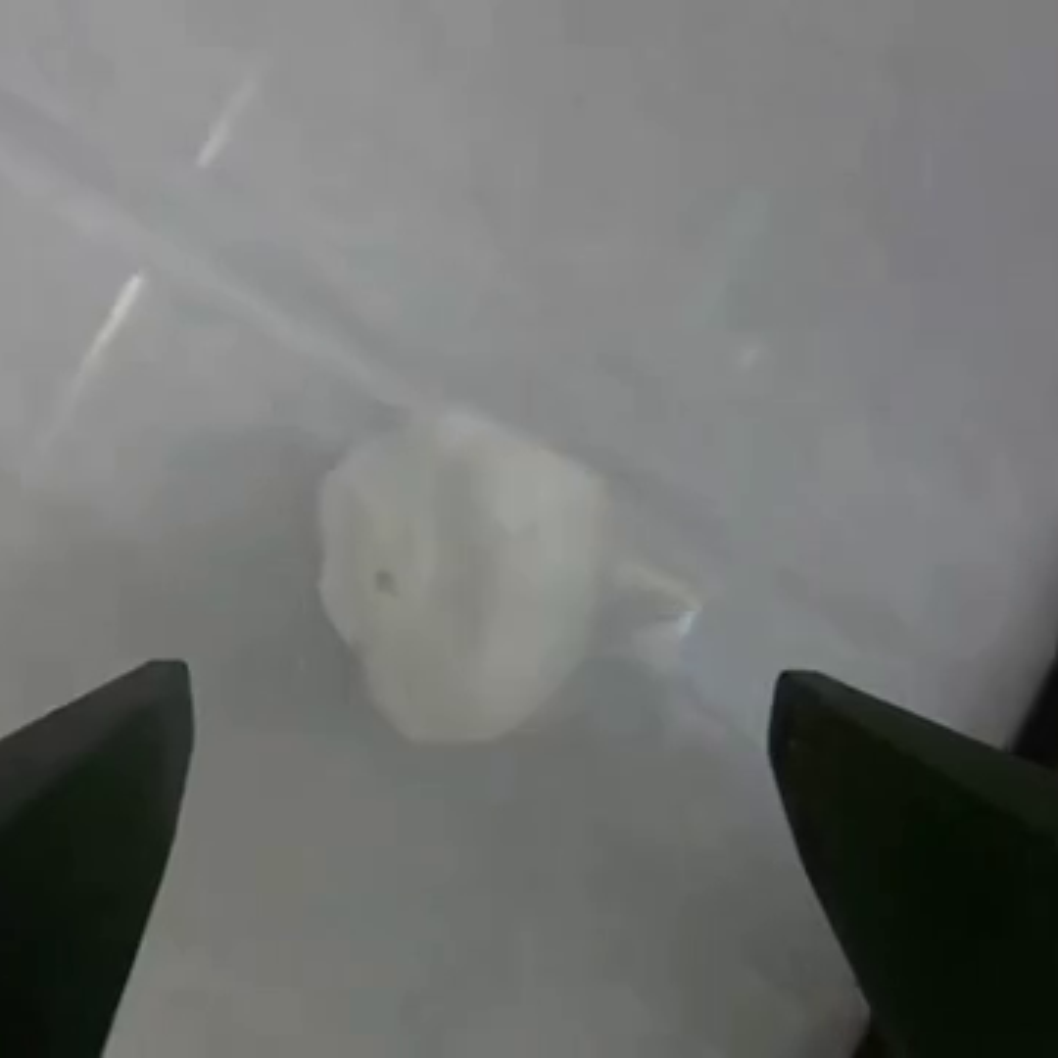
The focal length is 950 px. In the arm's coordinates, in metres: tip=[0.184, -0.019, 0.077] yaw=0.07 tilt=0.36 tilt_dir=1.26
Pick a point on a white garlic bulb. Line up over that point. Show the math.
White garlic bulb: at (462, 574)
Where the gripper would land: (397, 609)
Gap right in the image ≈ 0.014 m
Gap up in the image ≈ 0.007 m
Image right, in the arm's axes = (cos(yaw), sin(yaw)) = (cos(0.07), sin(0.07)) = (0.998, 0.070)
Image up, in the arm's axes = (-sin(yaw), cos(yaw)) = (-0.070, 0.998)
Move = gap right × image right + gap up × image up = 0.014 × (0.998, 0.070) + 0.007 × (-0.070, 0.998) = (0.013, 0.008) m
New position = tip + move = (0.184, -0.019) + (0.013, 0.008) = (0.197, -0.011) m
Length of the move = √(0.013² + 0.008²) = 0.015 m
Already lined up (within 0.02 m)? 0.015 < 0.02, so yes
